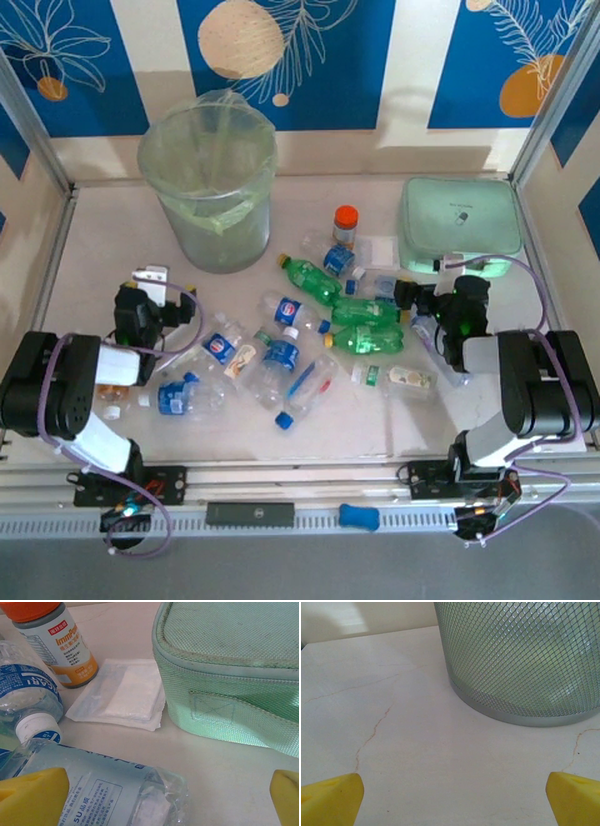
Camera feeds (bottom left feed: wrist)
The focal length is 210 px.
Which way is the blue-labelled bottle at (31, 701), left or right of the gripper jaws? Tell me briefly.
Should be left.

Tell me how far into the scene the white sachet at (123, 693) sits, measured from the camera. Give it in centimeters. Tell me briefly.
Its depth is about 22.8 cm.

Approach-axis distance from fingertips to the blue-labelled bottle at (31, 701), please. Give it in centimeters. Tell me briefly.
It's 9.4 cm.

The white sachet at (123, 693) on the left side of the tool?
Yep

